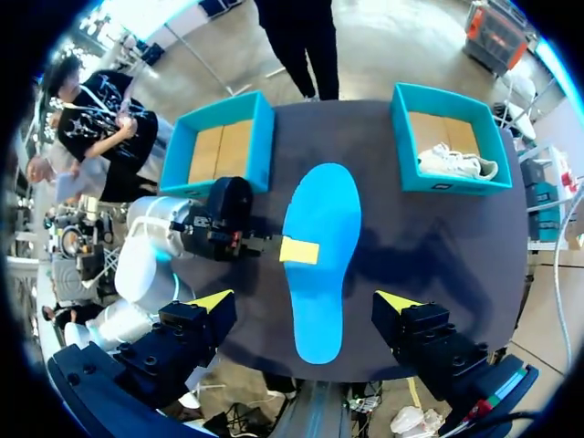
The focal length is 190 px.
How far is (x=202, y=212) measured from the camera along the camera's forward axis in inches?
8.66

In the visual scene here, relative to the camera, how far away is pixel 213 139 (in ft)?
2.122

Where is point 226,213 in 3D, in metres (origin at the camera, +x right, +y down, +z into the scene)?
(-0.095, -0.014, 0.221)

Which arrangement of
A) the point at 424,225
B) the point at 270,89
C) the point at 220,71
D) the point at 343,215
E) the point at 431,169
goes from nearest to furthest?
1. the point at 343,215
2. the point at 431,169
3. the point at 424,225
4. the point at 270,89
5. the point at 220,71

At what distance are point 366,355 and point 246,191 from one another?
590 millimetres

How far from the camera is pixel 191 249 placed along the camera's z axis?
22.0 centimetres

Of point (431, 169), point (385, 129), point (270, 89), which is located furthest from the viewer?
point (270, 89)

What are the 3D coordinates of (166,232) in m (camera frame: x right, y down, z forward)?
(-0.193, 0.011, 0.217)

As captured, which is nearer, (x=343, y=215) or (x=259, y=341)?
(x=343, y=215)

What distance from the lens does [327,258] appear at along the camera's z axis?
0.206 metres

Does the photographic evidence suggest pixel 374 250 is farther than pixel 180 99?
No

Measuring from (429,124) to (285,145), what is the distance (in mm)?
510

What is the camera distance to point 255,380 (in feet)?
4.222

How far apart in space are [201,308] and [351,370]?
0.648 meters

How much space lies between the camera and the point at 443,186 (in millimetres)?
423

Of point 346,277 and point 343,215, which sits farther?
point 346,277

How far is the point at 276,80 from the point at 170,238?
1968 mm

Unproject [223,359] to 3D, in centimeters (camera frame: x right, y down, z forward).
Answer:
(-32.7, 53.8, 57.9)

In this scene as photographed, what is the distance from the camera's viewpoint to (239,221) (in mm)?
235

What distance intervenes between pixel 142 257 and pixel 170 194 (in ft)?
1.908

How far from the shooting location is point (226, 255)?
8.49 inches

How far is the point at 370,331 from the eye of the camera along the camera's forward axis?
0.496 metres

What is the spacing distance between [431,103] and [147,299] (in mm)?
871
